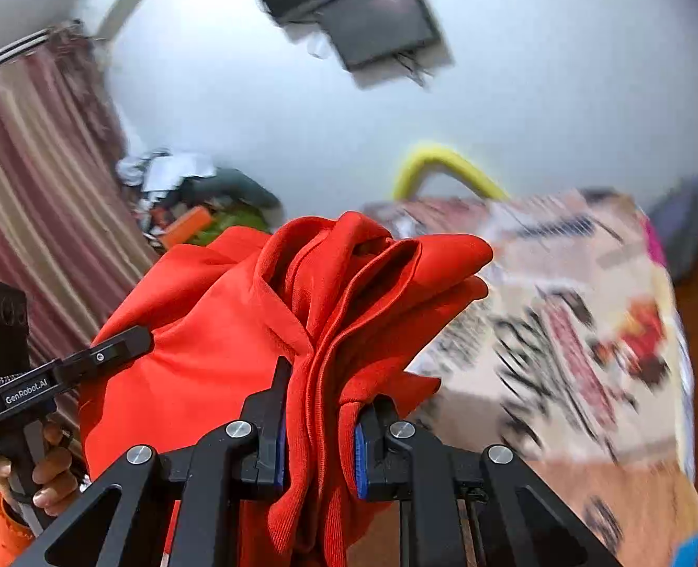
**Question:** Say which is nearer to the lens: the point at (563, 296) or the point at (233, 435). Reply in plain English.
**Answer:** The point at (233, 435), it seems.

**Question:** Give the pixel coordinates of a patterned cover.
**Answer:** (558, 319)

